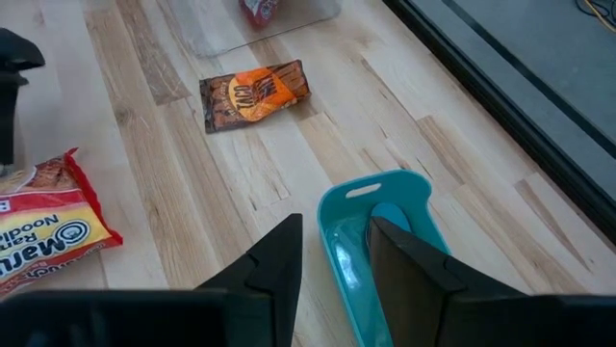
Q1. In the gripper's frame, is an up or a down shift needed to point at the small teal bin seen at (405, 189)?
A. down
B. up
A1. A

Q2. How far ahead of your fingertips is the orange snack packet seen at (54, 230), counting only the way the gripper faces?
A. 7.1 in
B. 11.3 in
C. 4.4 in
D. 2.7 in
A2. C

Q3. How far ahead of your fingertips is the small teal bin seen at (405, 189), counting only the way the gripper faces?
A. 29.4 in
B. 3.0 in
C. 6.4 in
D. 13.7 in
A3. C

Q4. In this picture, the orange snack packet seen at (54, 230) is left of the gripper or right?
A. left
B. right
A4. A

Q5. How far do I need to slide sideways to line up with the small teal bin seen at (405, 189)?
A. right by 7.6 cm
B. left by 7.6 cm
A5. A

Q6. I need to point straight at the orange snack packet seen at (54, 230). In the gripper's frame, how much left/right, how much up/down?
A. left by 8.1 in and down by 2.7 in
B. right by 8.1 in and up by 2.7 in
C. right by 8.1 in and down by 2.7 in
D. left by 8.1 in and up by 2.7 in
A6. A

